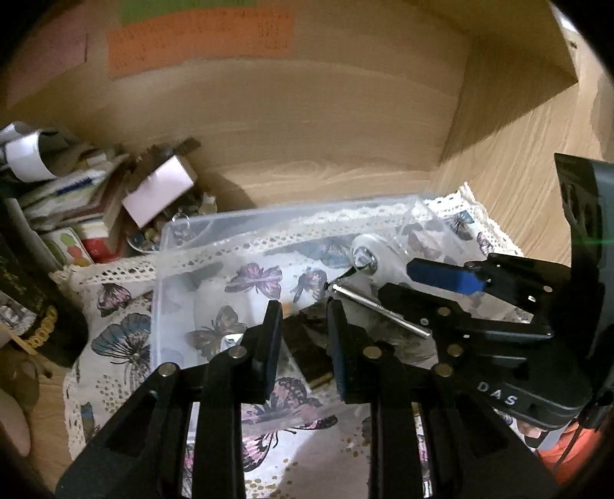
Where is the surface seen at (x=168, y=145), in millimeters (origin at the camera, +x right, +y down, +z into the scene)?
(-160, -119, 219)

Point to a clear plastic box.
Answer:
(200, 245)

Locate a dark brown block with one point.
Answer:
[307,345]

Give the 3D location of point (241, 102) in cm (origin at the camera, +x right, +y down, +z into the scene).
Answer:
(-7.4, -16.4, 22.2)

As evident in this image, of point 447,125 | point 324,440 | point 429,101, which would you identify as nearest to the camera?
point 324,440

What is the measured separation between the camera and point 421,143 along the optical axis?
1.161ft

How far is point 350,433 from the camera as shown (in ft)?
0.434

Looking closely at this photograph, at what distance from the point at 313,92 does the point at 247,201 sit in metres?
0.170

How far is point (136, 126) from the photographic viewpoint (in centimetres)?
18.5

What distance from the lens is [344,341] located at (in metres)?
0.086

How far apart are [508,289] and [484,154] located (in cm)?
31.8

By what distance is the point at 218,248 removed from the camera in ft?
0.749

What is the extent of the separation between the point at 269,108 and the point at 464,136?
0.340m

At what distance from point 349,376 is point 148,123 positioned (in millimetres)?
288

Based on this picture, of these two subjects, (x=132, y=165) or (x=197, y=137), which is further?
(x=197, y=137)

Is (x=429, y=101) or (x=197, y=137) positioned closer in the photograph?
(x=197, y=137)

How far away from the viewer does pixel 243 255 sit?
0.812 ft

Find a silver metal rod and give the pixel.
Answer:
(379, 309)

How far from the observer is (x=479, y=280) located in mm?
121

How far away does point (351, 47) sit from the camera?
0.683 ft
